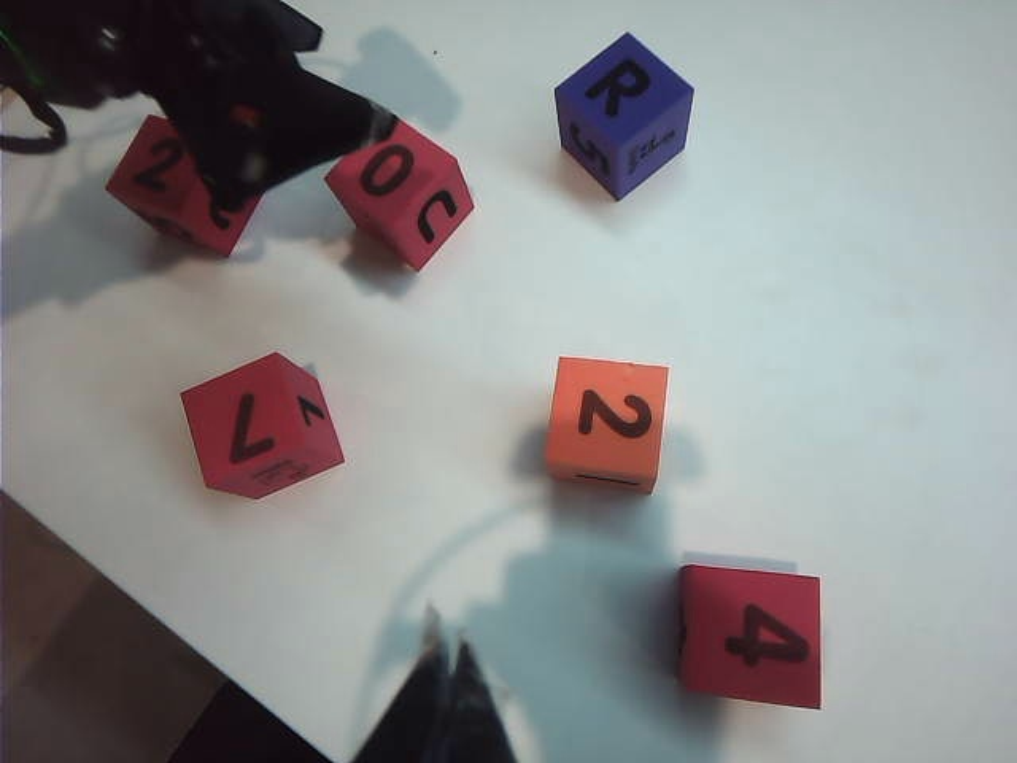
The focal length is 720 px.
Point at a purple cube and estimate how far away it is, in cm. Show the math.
Pixel: (623, 107)
Opposite edges: (578, 159), (669, 68)
Apparent size = sqrt((669 - 578)**2 + (159 - 68)**2) = 129 px
Physical size ~ 6.6 cm
Depth = focal length * physical size / apparent size = 720 * 6.6 / 129 = 36.8 cm
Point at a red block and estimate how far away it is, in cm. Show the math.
Pixel: (259, 422)
Opposite edges: (197, 453), (325, 401)
Apparent size = sqrt((325 - 197)**2 + (453 - 401)**2) = 138 px
Physical size ~ 6.8 cm
Depth = focal length * physical size / apparent size = 720 * 6.8 / 138 = 35.5 cm
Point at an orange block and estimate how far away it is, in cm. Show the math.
Pixel: (606, 429)
Opposite edges: (599, 482), (613, 362)
Apparent size = sqrt((613 - 599)**2 + (482 - 362)**2) = 121 px
Physical size ~ 5.5 cm
Depth = focal length * physical size / apparent size = 720 * 5.5 / 121 = 32.7 cm
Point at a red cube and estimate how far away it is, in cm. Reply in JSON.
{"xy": [156, 182], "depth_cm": 38.7}
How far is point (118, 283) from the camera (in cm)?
43.1
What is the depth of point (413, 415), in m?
0.385
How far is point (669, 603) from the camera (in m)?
0.343
